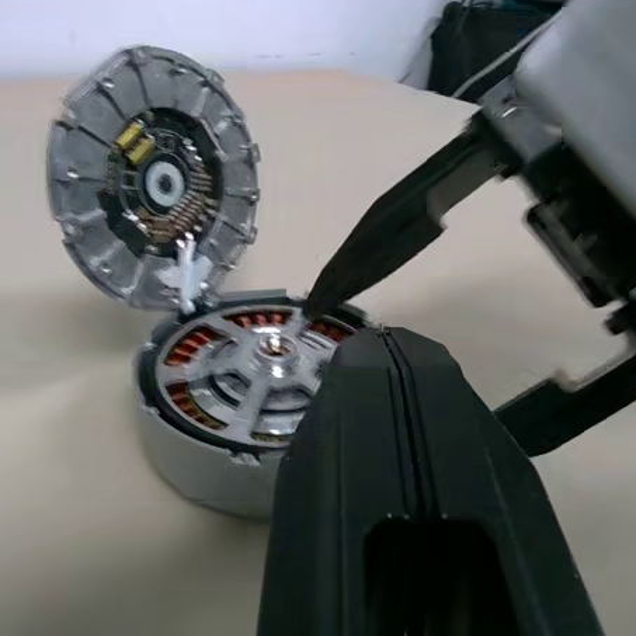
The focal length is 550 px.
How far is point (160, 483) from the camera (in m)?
0.177
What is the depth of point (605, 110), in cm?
7.9
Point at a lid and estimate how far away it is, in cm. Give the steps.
Location: (150, 152)
Endpoints: (148, 308), (157, 48)
Size in pixels = sqrt((157 - 148)**2 + (308 - 48)**2) = 260 px
Physical size ~ 9.1 cm
Distance = focal length * physical size / size in pixels = 550 * 9.1 / 260 = 19.2 cm
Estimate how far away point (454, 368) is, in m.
0.079
